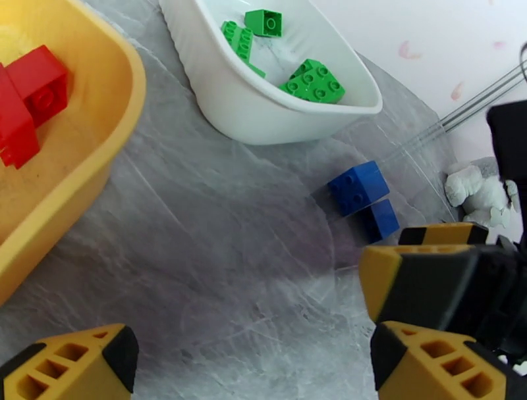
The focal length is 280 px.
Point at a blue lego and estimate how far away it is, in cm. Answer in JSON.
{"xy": [361, 185], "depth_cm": 20.0}
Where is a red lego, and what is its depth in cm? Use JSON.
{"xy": [45, 72], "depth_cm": 10.2}
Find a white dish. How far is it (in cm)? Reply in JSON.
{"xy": [244, 104], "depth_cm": 15.1}
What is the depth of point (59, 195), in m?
0.067
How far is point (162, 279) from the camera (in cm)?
13.6
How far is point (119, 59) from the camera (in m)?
0.102
